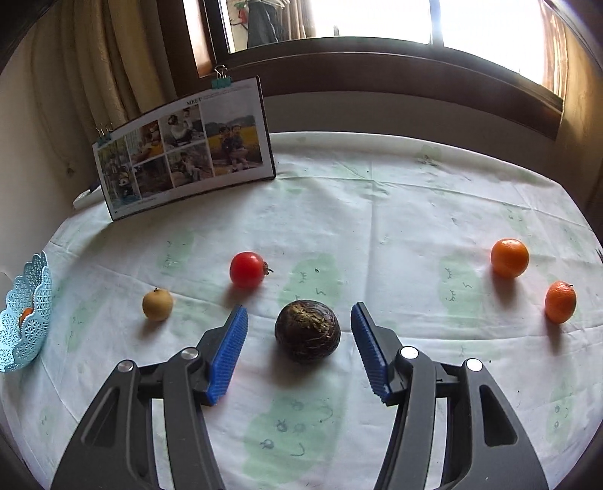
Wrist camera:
| sensor-to-pixel [432, 354] distance | 123 millimeters |
| pixel [383, 268] depth (from camera) | 177 millimeters |
| 3D dist pixel [277, 259] to pixel [210, 127] | 203 millimeters |
| pixel [198, 269] z distance from camera | 201 millimeters |
| pixel [210, 127] camera distance | 257 millimeters |
| depth reading for pixel [218, 225] | 242 millimeters |
| pixel [277, 259] camera depth | 198 millimeters |
| pixel [177, 224] depth value | 258 millimeters |
